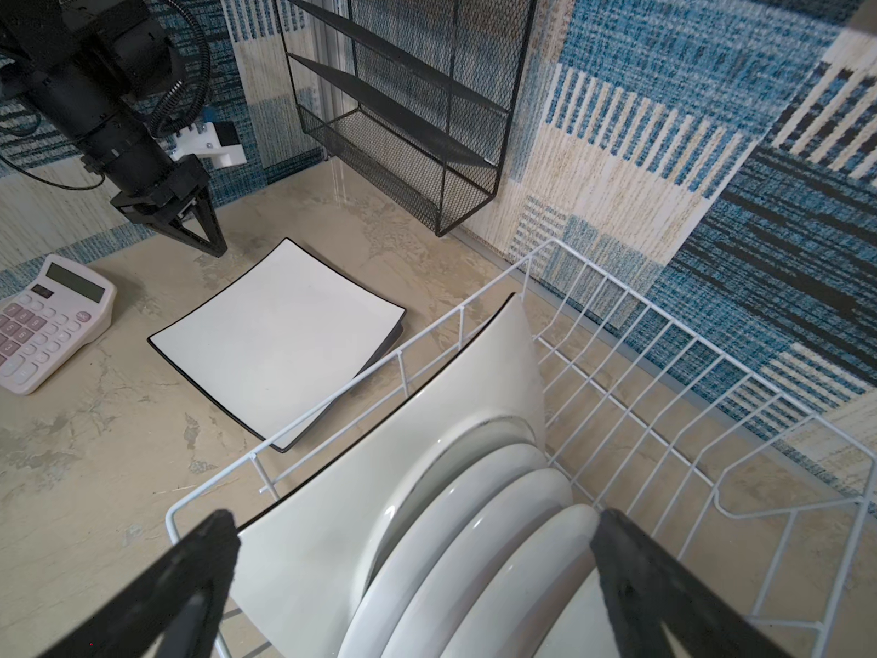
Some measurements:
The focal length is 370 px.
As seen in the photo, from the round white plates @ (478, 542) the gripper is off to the left.
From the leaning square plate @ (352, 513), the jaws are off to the right as seen in the photo.
